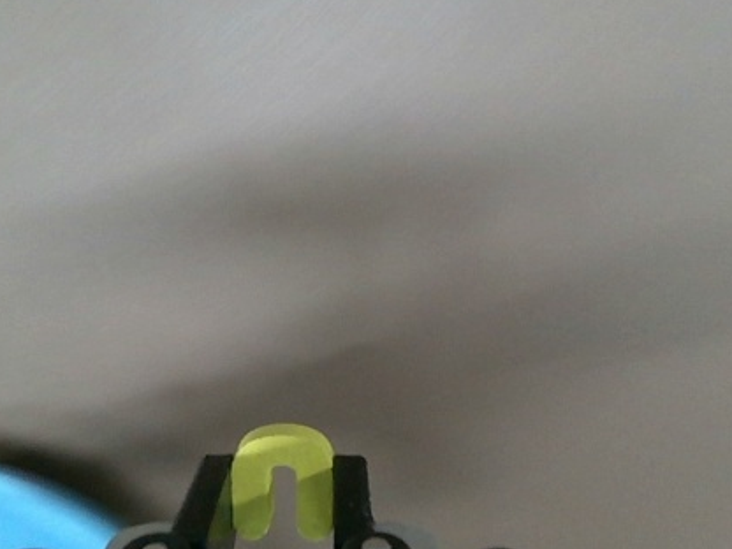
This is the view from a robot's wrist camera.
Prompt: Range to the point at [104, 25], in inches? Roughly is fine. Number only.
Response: 8

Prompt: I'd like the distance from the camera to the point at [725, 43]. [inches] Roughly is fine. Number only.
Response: 9

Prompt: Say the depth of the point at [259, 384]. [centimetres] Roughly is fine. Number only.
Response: 23

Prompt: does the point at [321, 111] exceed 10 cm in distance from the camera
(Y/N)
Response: Y

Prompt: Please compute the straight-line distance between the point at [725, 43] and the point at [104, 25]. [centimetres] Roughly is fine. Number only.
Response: 20

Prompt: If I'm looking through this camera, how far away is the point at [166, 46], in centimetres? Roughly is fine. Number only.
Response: 20

